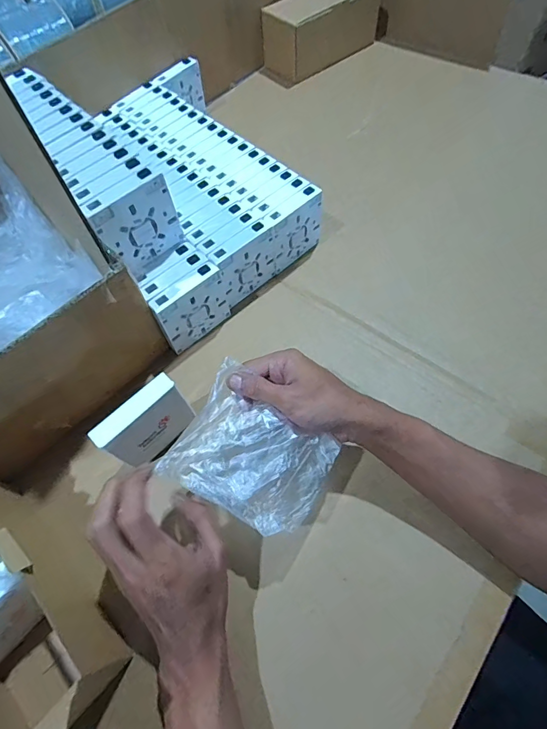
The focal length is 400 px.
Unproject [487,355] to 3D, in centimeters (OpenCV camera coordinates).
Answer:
(25.3, -1.1, 47.0)

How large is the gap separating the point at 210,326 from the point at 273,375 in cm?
15.9

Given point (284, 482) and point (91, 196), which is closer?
point (284, 482)

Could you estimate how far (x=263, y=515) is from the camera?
12.93 inches

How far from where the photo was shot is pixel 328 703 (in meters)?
0.325

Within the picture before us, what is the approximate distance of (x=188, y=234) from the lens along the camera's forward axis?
18.46 inches

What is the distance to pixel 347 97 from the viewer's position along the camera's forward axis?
2.214 ft

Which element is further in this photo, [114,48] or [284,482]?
[114,48]

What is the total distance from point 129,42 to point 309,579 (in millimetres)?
748

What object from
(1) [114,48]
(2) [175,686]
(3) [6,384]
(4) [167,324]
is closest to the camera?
(2) [175,686]

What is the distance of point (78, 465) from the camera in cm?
43.5

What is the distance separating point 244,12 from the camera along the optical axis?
0.694 meters

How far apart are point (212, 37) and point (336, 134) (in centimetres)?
26.3

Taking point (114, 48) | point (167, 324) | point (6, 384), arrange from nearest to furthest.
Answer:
point (6, 384) < point (167, 324) < point (114, 48)

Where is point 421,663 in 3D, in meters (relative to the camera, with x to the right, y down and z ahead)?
(0.122, 0.246, 0.328)

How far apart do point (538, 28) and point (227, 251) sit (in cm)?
197.3

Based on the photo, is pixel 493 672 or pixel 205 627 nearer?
pixel 205 627

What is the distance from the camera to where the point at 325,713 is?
323 mm

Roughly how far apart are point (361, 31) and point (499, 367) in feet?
2.238

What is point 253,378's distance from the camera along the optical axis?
0.363 metres

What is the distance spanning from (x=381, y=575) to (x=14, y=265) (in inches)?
19.77

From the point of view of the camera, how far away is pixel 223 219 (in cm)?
48.0

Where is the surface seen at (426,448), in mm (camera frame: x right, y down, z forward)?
(131, 72, 340)
